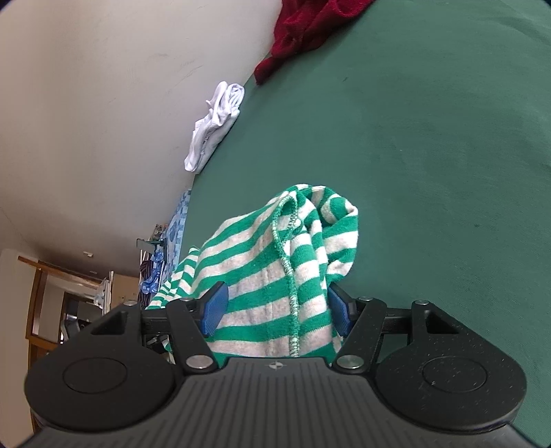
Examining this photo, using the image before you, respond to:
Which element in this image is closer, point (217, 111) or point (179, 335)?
point (179, 335)

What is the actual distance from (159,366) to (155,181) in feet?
3.332

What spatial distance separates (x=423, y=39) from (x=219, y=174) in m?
0.449

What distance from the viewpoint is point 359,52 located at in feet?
0.719

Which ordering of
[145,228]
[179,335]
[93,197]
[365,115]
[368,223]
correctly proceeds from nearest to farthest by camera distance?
[179,335] < [368,223] < [365,115] < [93,197] < [145,228]

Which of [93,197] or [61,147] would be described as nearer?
[61,147]

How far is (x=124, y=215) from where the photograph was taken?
1.166 meters

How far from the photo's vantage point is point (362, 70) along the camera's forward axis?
210 mm

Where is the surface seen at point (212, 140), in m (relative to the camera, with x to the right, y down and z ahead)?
(-0.145, -0.194, 0.594)

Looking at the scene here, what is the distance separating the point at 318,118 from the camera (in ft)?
0.849

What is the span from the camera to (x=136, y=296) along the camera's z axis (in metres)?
1.382

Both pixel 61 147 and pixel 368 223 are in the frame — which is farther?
pixel 61 147

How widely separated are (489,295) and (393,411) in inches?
3.35

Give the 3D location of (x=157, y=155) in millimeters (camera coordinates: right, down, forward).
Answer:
(-410, -231, 831)

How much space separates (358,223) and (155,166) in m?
0.887

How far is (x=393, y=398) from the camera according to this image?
0.137 feet

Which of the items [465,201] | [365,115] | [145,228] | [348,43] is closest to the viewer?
[465,201]

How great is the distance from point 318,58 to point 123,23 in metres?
0.510

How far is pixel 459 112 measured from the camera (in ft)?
0.379

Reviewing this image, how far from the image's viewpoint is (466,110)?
111mm

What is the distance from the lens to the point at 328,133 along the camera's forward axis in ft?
0.772

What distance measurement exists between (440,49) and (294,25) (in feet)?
0.820

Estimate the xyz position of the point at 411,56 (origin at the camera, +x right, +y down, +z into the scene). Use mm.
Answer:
(112, -134, 156)
